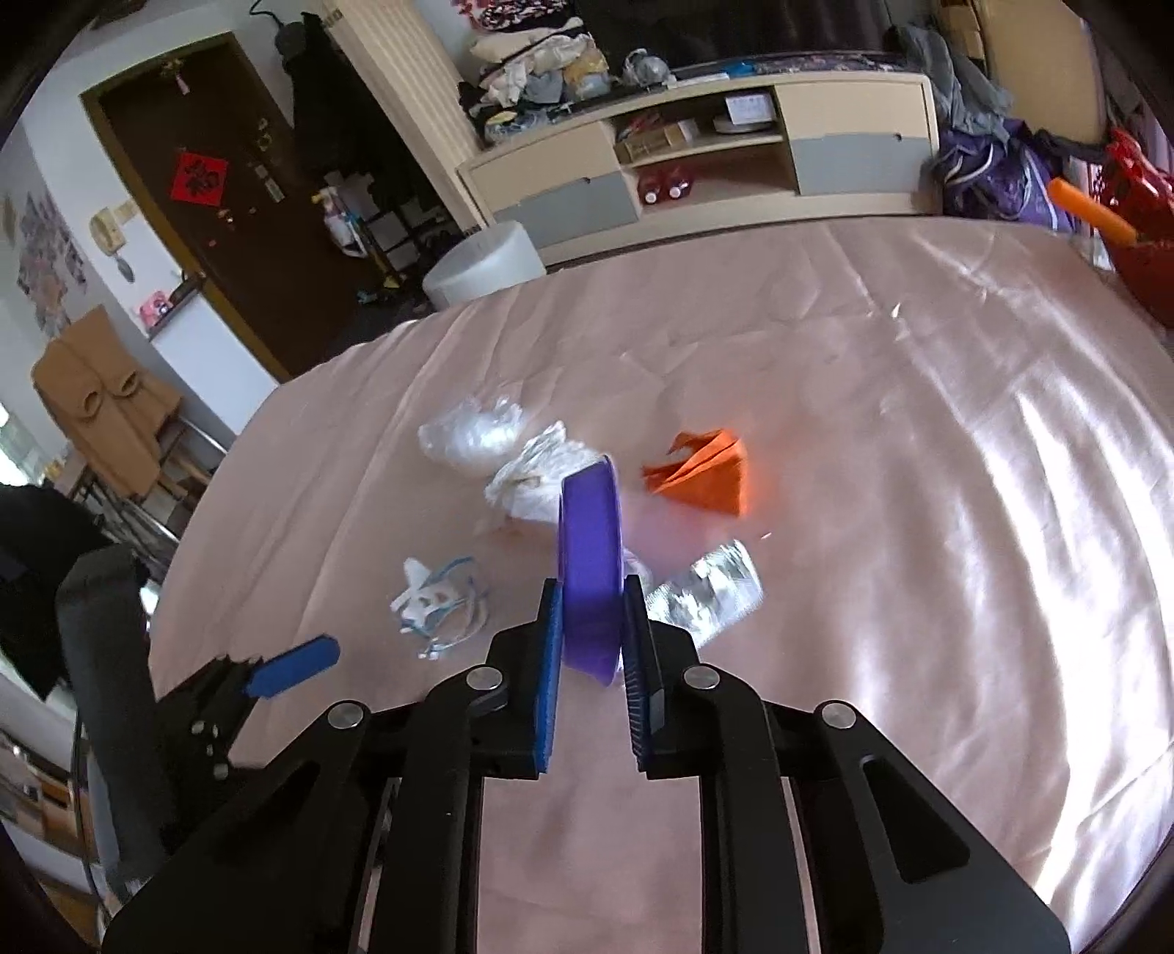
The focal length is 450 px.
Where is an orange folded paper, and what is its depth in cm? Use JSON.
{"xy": [704, 473], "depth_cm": 16.7}
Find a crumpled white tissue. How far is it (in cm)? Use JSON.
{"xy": [535, 481], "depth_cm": 19.8}
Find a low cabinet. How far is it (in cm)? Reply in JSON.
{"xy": [698, 169], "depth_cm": 121.2}
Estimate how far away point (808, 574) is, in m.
0.153
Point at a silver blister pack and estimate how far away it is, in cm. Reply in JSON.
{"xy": [704, 591], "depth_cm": 14.1}
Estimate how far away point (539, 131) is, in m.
1.034
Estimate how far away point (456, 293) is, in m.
1.052
